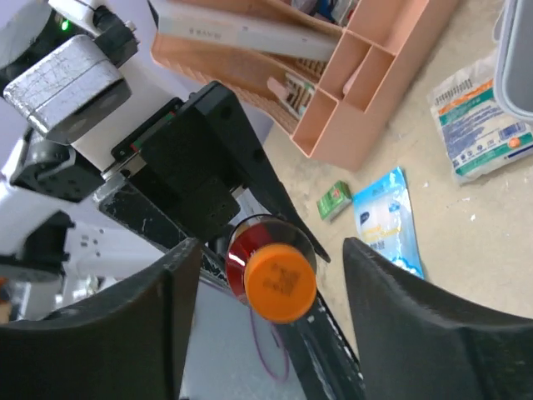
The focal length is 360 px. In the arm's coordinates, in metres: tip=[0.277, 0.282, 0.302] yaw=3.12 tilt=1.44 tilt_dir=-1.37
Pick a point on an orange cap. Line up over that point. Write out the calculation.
Orange cap: pixel (280, 275)
Going straight down, the gripper lands at: (271, 242)
Offset right in the image ≈ 0.007 m
Offset up in the image ≈ -0.015 m
Image right, in the arm's axes = (cos(yaw), sin(yaw)) = (cos(3.12), sin(3.12)) = (-1.000, 0.022)
Image up, in the arm's axes = (-sin(yaw), cos(yaw)) = (-0.022, -1.000)
Move = offset right · image right + offset up · image up = 0.007 · (-1.000, 0.022) + (-0.015) · (-0.022, -1.000) = (-0.007, 0.015) m
New position = tip + move = (0.277, 0.282) + (-0.007, 0.015) = (0.270, 0.297) m
Distance to move = √((-0.007)² + 0.015²) = 0.017 m
Lined up before the move (within 0.02 m)? 0.017 < 0.02, so yes
